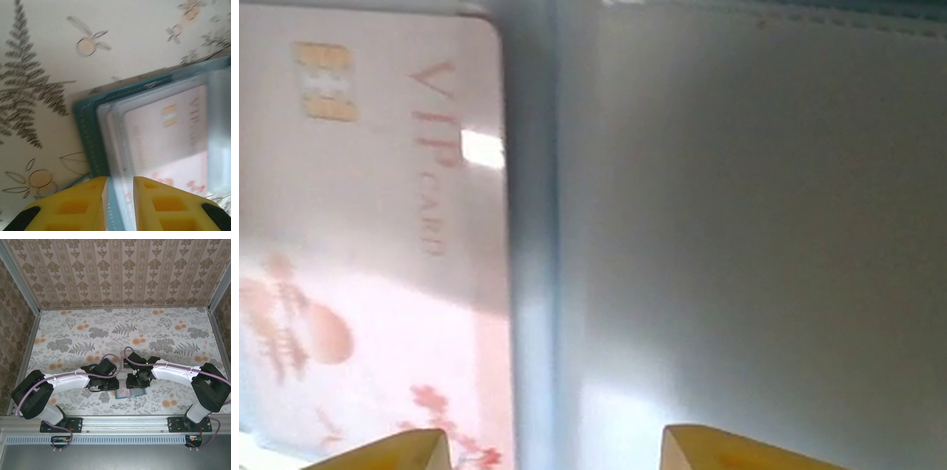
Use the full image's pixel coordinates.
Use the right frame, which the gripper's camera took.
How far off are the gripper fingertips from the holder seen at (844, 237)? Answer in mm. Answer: about 46 millimetres
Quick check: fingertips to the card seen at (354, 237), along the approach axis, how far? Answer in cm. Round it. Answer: about 3 centimetres
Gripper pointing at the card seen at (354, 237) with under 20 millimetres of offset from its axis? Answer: no
